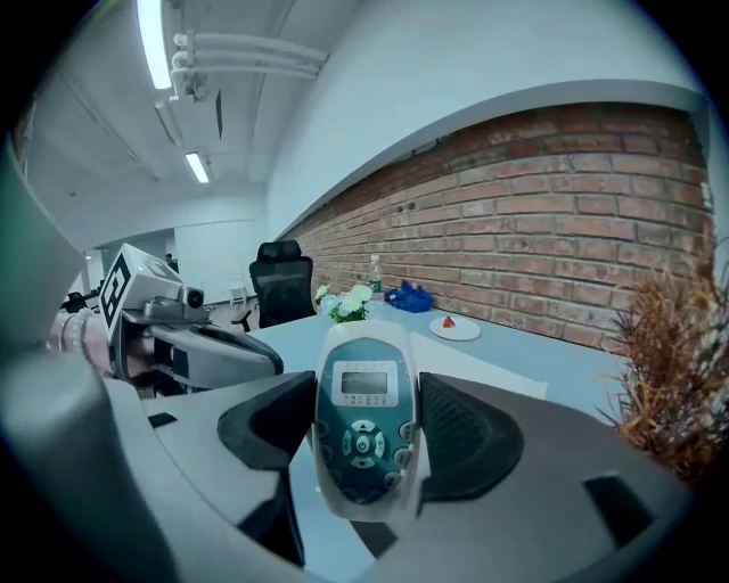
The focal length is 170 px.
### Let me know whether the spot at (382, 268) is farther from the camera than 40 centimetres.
Yes

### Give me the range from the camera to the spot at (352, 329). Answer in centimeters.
The spot at (352, 329) lies at roughly 10.1 centimetres from the camera.

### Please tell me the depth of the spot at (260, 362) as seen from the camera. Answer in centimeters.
The distance from the camera to the spot at (260, 362) is 10.1 centimetres.

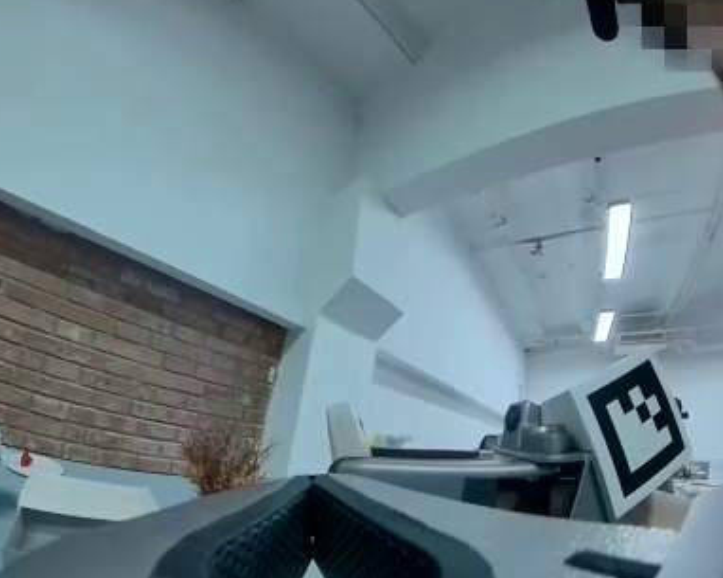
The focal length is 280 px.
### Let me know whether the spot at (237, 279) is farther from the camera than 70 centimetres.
Yes

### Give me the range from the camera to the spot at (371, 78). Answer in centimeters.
The spot at (371, 78) lies at roughly 187.6 centimetres from the camera.

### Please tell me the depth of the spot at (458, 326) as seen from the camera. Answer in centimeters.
The distance from the camera to the spot at (458, 326) is 255.8 centimetres.

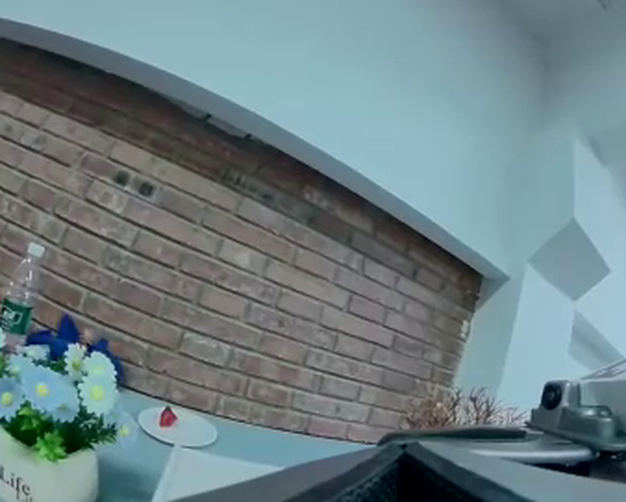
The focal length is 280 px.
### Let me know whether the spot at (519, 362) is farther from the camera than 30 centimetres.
Yes

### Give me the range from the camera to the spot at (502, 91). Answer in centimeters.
The spot at (502, 91) lies at roughly 100.0 centimetres from the camera.

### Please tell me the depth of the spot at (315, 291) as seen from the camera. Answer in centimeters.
The distance from the camera to the spot at (315, 291) is 75.5 centimetres.

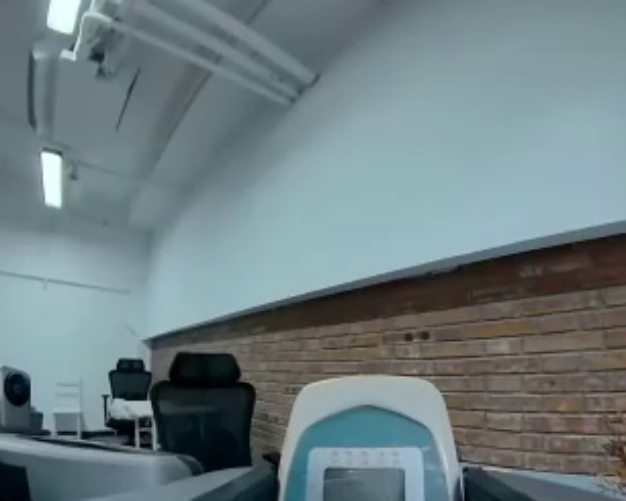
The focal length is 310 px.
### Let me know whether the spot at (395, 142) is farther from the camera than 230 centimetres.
No

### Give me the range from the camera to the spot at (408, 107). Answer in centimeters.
The spot at (408, 107) lies at roughly 125.9 centimetres from the camera.

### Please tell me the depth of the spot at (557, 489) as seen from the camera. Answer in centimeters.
The distance from the camera to the spot at (557, 489) is 4.5 centimetres.

